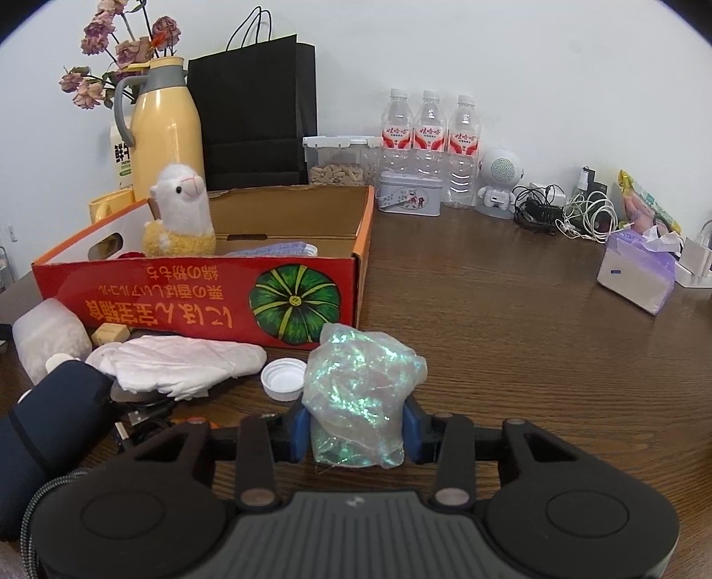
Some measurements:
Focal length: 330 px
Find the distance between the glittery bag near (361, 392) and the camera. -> 11.9 cm
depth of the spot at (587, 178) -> 50.4 cm
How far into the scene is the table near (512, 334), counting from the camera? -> 24.8 cm
